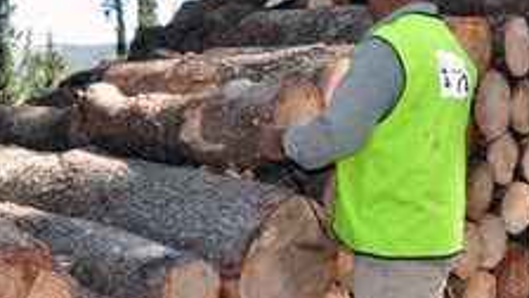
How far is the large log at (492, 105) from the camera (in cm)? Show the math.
Edges: (494, 69), (489, 140)
Real size ≈ 38.7 cm
Apparent size = √((494 - 489)² + (140 - 69)²) = 71 px
Focal length ≈ 880 px
Distance = focal length × real size / apparent size = 880 × 38.7 / 71 = 479.7 cm
